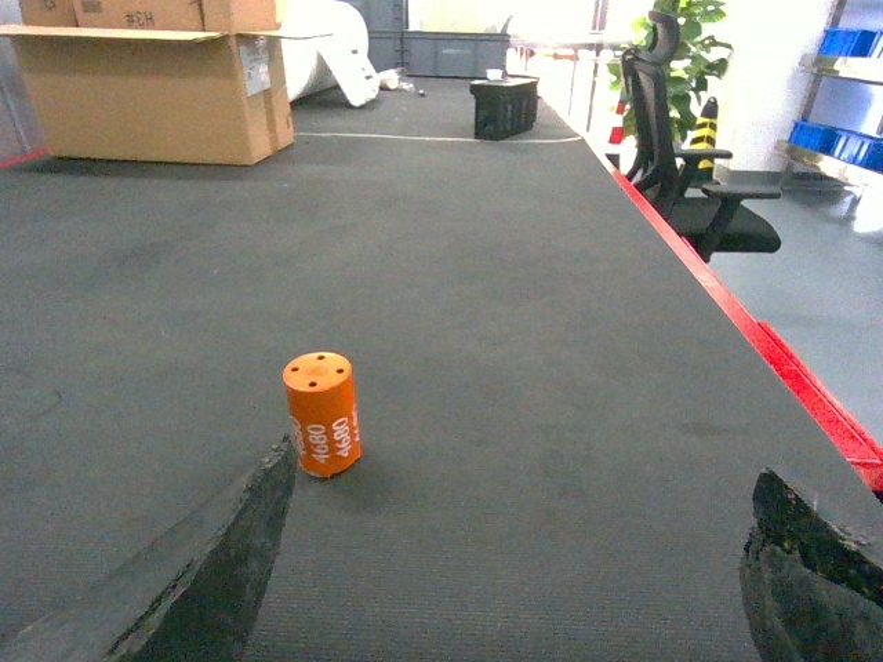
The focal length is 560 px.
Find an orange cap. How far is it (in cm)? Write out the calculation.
Position in the image: (320, 415)
Edge pixels: (314, 351), (334, 475)
Size in pixels = √((334 - 314)² + (475 - 351)²) = 126 px
Actual size ≈ 8.8 cm
Depth = focal length × actual size / size in pixels = 560 × 8.8 / 126 = 39.1 cm
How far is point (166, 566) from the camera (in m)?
0.070
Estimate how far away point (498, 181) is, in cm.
109.4
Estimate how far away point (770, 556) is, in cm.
9.0
